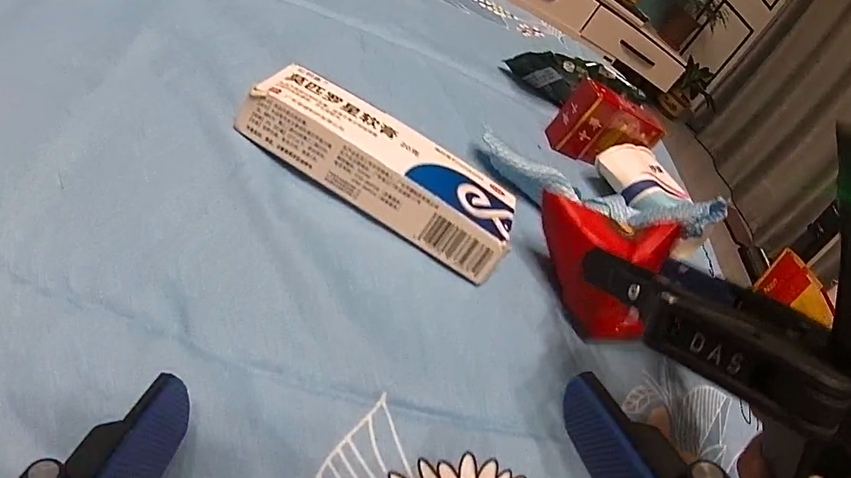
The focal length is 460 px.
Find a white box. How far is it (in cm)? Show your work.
Pixel: (310, 123)
Edge pixels: (255, 86), (509, 248)
Size in pixels = √((509 − 255)² + (248 − 86)²) = 301 px
True size ≈ 13.3 cm
Distance from the camera = focal length × true size / size in pixels = 460 × 13.3 / 301 = 20.3 cm
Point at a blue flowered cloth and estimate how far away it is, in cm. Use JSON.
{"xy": [37, 218], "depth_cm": 14.0}
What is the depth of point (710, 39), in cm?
182.0
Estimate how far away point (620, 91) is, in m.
0.349
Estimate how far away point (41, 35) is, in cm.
19.1
